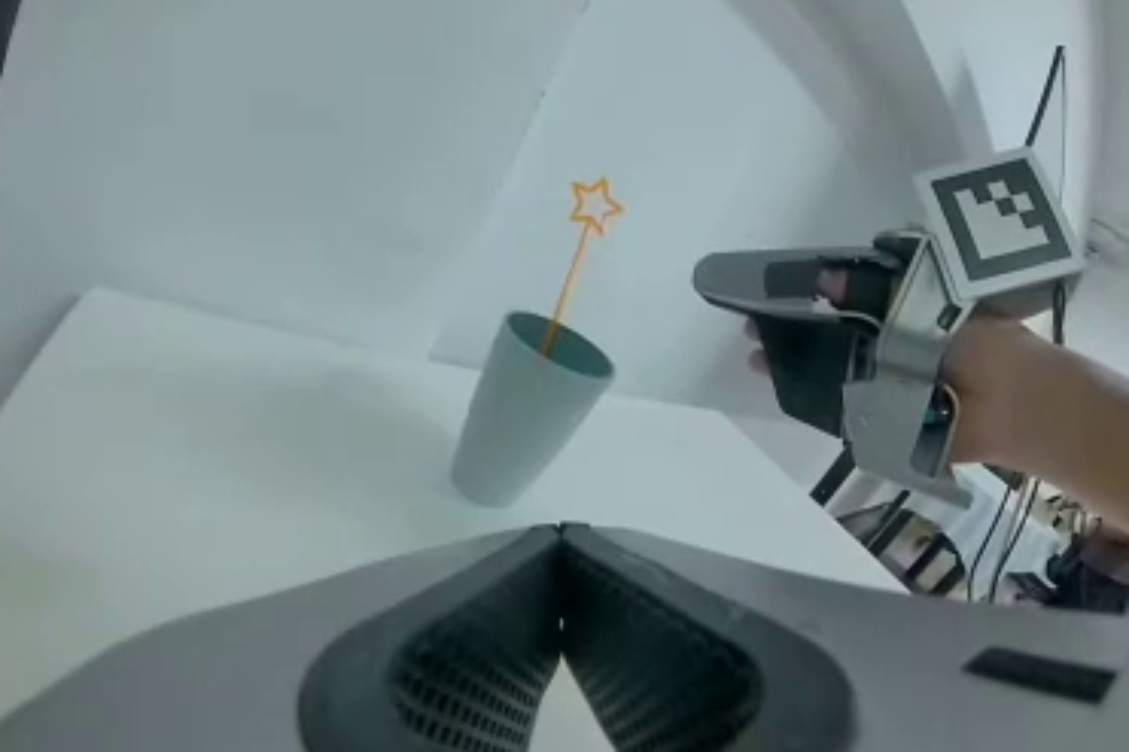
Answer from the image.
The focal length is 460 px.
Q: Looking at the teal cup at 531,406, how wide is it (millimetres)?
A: It's about 66 mm across.
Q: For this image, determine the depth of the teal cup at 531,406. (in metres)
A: Maybe 0.259 m.
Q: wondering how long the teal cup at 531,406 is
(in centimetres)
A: around 13.4 cm
